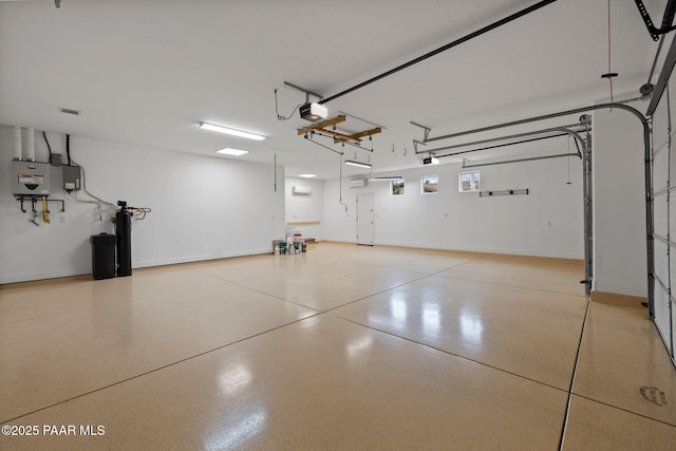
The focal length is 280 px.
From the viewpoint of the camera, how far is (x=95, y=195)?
242 inches

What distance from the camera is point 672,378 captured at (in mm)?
2199

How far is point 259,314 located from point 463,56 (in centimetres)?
385

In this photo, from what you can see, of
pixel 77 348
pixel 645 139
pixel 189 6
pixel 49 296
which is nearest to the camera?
pixel 189 6

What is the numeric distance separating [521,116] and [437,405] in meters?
5.09

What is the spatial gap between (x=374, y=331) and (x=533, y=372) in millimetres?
1448

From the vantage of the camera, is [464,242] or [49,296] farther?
[464,242]

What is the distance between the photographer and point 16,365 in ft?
7.91

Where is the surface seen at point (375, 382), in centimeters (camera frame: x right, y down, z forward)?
(29, 120, 215)

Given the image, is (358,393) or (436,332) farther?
(436,332)

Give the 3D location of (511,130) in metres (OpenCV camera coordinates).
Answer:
(3.61, -1.97, 5.82)

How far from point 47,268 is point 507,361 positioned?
794 centimetres

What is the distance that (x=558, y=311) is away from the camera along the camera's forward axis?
3.71 m

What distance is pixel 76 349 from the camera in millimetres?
2727

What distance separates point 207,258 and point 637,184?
29.3ft

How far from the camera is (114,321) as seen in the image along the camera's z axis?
3.43 meters

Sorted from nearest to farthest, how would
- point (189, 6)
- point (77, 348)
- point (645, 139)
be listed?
point (189, 6) → point (77, 348) → point (645, 139)

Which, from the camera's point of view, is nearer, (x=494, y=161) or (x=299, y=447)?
(x=299, y=447)

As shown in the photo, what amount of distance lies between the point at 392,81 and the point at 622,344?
3.76 meters

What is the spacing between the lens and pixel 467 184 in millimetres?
9320

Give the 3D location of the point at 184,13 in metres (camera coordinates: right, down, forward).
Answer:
(-1.28, -1.77, 2.33)

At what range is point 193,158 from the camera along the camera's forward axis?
764 centimetres

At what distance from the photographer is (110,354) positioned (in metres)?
2.61
